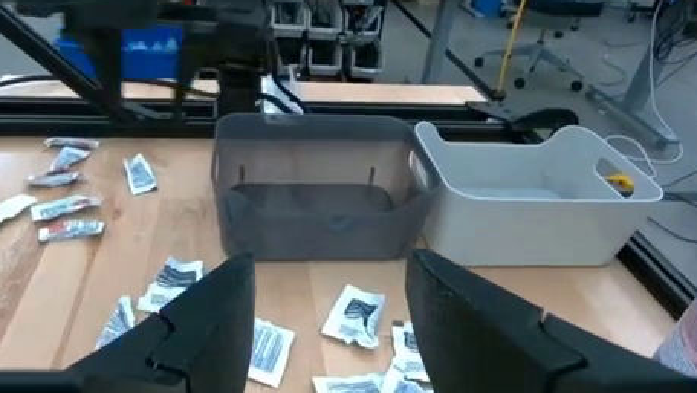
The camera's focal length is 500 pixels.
Hit the light grey bin seen at (529,211) from its left side, as seen in the image: would it move toward the picture's middle?
a) yes
b) no
b
If the robot's rightward approach in the camera view was meant to end in line with the small white packet seen at (352,318), which error did it make, overshot or stopped short?
a) stopped short
b) overshot
a
Compared with the right side of the image, does the left side show more or less of the light grey bin seen at (529,211)?
a) more
b) less
b
